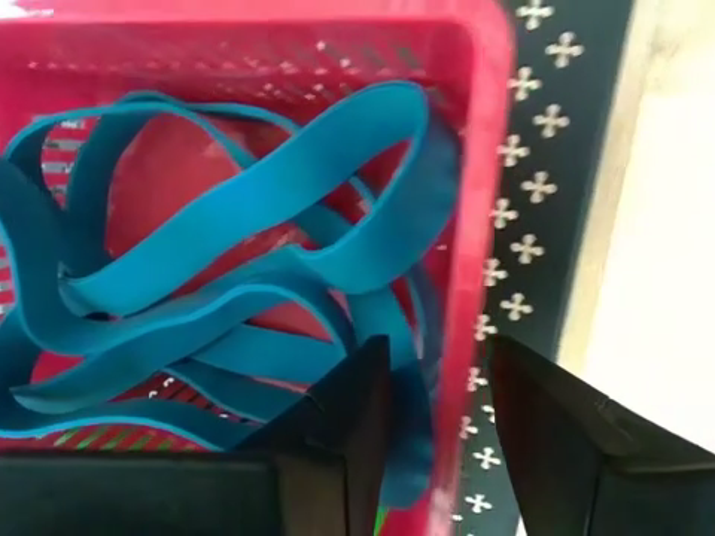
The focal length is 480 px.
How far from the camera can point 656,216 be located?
0.213m

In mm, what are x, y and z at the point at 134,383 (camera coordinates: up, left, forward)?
(-36, 69, 153)

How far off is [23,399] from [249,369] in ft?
0.217

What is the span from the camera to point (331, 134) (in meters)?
0.122

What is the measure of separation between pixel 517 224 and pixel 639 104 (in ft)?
0.426

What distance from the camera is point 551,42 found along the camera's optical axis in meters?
0.115

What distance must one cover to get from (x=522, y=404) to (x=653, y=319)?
0.182 m

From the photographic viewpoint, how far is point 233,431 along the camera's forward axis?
132 millimetres

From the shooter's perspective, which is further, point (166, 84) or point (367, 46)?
point (166, 84)

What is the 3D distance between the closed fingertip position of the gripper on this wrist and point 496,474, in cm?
6.0

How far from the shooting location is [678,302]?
218mm

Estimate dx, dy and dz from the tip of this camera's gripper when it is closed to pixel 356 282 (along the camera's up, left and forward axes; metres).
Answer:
(0.017, 0.018, 0.006)

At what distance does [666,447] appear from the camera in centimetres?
5.7

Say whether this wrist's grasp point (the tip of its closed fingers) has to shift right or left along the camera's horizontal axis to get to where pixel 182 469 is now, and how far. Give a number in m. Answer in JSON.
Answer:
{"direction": "left", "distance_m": 0.031}

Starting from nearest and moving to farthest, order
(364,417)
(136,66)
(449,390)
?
(364,417)
(449,390)
(136,66)

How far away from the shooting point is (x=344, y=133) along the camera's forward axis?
0.121 metres

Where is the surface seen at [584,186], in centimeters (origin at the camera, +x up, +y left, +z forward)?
(2.1, -5.8, 11.9)

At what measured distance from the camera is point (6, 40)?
0.437 ft

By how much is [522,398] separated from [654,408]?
19.9 cm

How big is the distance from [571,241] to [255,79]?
0.324 ft

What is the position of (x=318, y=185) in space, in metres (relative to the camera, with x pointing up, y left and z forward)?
(0.022, 0.010, 0.128)

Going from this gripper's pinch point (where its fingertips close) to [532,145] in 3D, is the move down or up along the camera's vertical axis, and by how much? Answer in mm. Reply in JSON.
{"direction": "up", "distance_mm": 52}

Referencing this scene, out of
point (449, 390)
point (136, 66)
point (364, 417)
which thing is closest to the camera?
point (364, 417)

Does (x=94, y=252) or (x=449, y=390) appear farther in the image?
(x=94, y=252)

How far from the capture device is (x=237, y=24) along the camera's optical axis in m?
0.102

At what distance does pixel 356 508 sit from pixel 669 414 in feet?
0.762

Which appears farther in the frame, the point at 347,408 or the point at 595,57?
the point at 595,57
